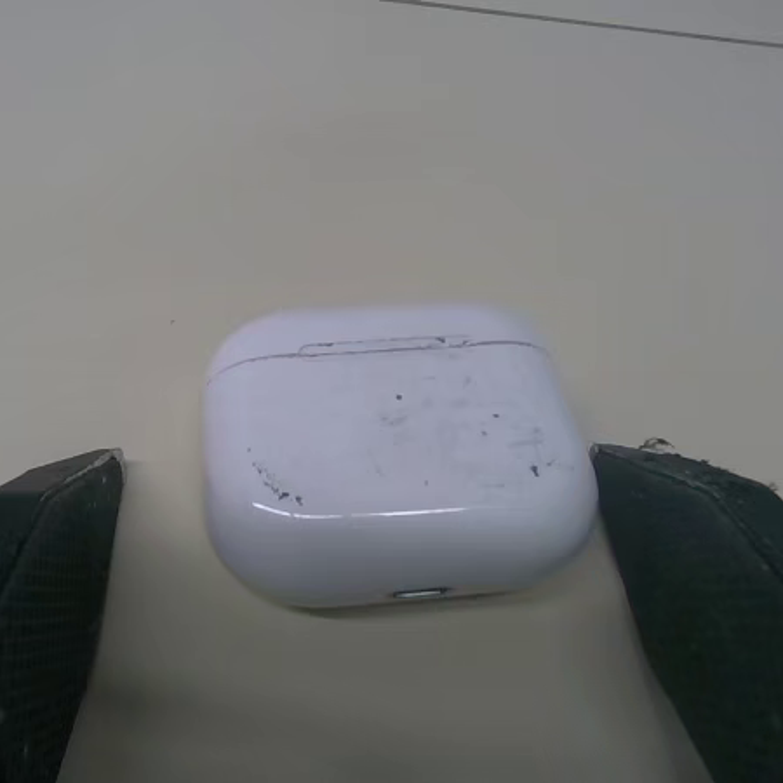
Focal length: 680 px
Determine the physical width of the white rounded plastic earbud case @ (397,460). approx. 5.0 centimeters
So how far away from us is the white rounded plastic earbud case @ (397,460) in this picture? approx. 8.6 centimeters
